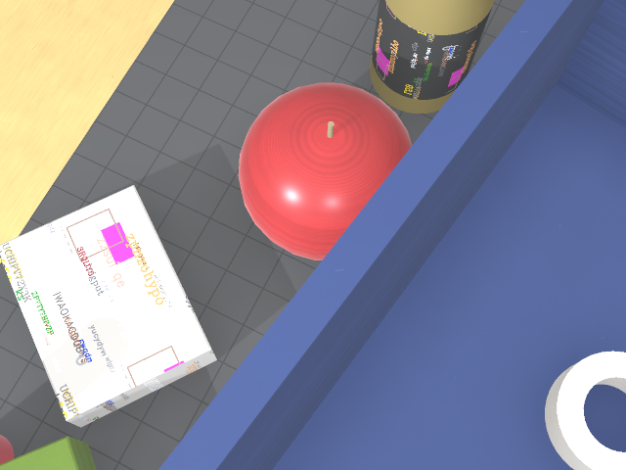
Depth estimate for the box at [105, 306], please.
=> 36.2 cm.
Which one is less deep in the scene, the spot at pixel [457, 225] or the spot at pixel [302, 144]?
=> The spot at pixel [302, 144].
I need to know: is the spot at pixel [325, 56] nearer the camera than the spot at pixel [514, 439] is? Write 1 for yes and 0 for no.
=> 0
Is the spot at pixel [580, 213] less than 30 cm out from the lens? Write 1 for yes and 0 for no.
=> 0
